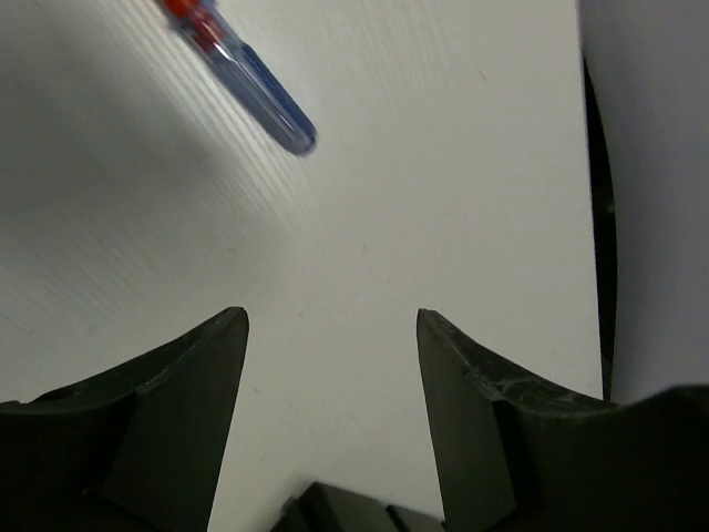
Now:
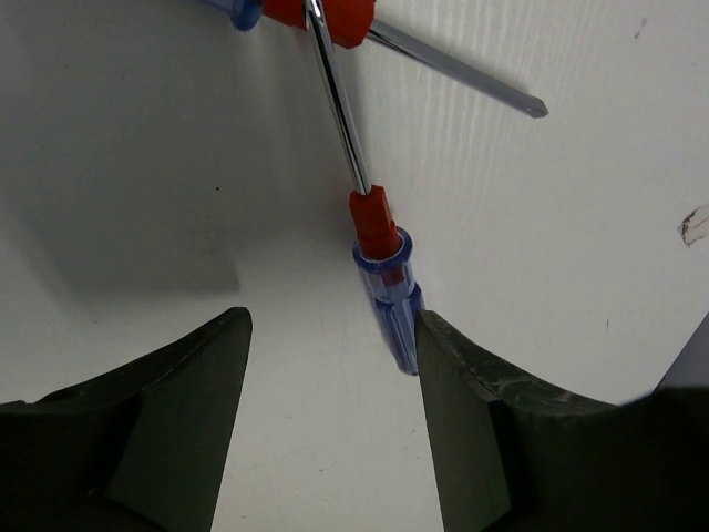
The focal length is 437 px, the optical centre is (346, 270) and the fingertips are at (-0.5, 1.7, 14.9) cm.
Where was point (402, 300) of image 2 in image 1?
[237, 61]
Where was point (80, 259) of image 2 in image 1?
out of view
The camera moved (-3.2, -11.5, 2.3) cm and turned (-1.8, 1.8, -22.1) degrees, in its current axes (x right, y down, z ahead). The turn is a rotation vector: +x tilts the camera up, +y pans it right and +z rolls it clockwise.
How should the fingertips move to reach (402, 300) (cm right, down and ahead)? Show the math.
In image 1: (237, 61)
Lens distortion: small
With the camera's turn undone = (237, 61) rotated by (1.8, -1.8, 22.1) degrees = (312, 14)
Shift in y = 14 - 300 = -286 px
Pixels from centre = 14 - 270 = -256 px
Depth = (focal length * move down - pixels from centre * move ahead) / shift = (437 * (-11.5) - (-256) * 2.3) / (-286) = (-5025.5 - (-588.8)) / (-286) = -4436.7 / (-286) = 15.5 cm
Right of the camera = (x - centre x) * depth / focal length = (402 - 346) * 15.5 / 437 = 2.0 cm
Down from the camera = (y - centre y) * depth / focal length = (300 - 270) * 15.5 / 437 = 1.1 cm
Offset = (right, down, depth) - fingertips = (2.0, 1.1, 15.5) - (-0.5, 1.7, 14.9) = (2.5, -0.6, 0.6) cm
Between the fingers? maybe
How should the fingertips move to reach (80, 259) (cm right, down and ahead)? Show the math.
In image 1: out of view, so can't triangulate
Depth ~ 13.7 cm
Right of the camera ~ -8.5 cm
Down from the camera ~ -0.3 cm
Offset = (right, down, depth) - fingertips = (-8.5, -0.3, 13.7) - (-0.5, 1.7, 14.9) = (-8.0, -2.0, -1.2) cm
Between the fingers? no
